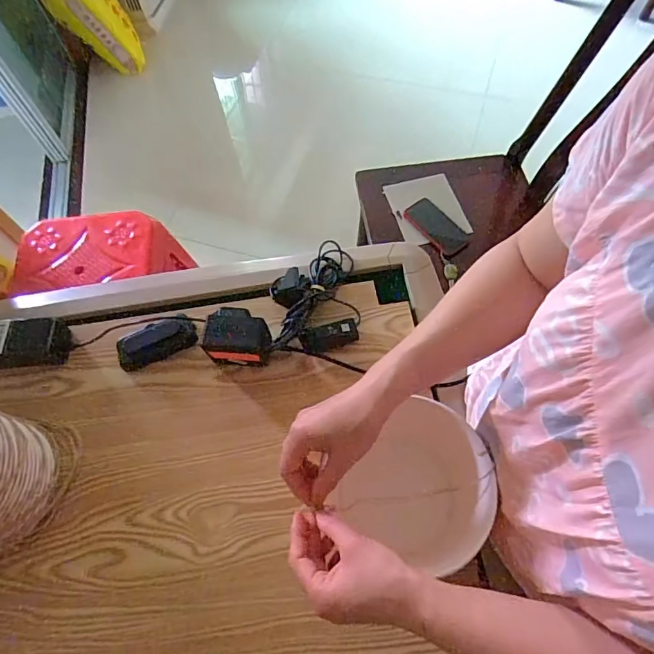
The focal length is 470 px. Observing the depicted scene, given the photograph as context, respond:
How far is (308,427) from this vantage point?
0.407 metres

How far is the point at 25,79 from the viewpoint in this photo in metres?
1.807

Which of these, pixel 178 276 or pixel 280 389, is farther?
pixel 178 276

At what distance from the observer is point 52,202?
7.301ft

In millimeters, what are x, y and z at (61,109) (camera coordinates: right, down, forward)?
(-1162, -952, 1993)

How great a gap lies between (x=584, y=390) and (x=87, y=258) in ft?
3.046

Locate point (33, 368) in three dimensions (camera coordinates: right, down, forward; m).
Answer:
(-0.411, 0.057, 0.644)

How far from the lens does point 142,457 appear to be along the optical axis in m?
0.596

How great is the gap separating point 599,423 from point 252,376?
0.429 m

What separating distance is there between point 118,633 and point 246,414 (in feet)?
0.891

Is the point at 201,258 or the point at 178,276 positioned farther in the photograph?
the point at 201,258

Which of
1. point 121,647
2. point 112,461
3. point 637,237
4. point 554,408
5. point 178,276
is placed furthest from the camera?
point 178,276

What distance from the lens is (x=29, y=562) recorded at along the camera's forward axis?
54.6 cm

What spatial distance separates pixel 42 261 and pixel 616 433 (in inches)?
41.20

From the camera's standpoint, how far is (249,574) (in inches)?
21.02

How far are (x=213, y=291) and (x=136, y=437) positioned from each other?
232mm

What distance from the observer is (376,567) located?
0.362 m

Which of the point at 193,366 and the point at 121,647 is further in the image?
the point at 193,366

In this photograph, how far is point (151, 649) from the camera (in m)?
0.507

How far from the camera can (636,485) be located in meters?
0.270

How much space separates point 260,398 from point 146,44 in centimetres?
245.0

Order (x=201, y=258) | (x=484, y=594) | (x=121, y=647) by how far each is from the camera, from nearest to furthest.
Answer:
(x=484, y=594)
(x=121, y=647)
(x=201, y=258)

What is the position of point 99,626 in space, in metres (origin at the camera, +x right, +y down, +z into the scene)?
(-0.251, 0.329, 0.516)
